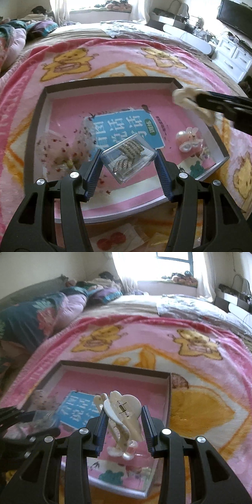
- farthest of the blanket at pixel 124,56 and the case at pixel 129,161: The blanket.
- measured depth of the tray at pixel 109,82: 0.232 m.
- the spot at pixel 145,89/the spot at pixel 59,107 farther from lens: The spot at pixel 145,89.
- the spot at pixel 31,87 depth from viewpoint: 0.238 m.
